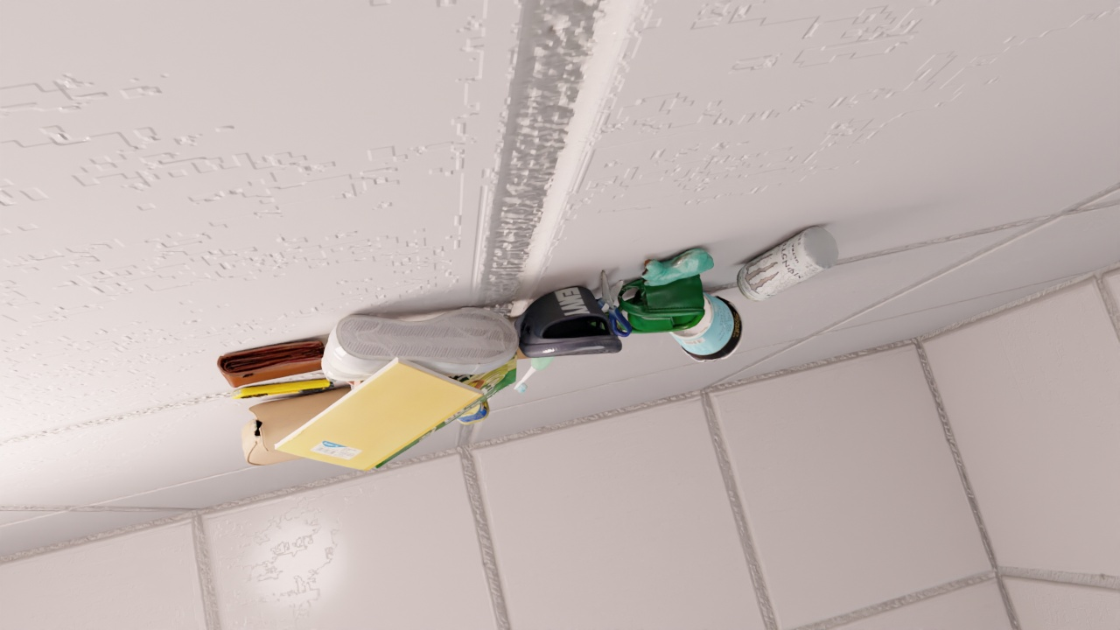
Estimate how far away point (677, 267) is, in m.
0.968
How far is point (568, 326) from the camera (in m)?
0.985
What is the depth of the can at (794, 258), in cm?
106.8
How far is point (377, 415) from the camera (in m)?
0.945
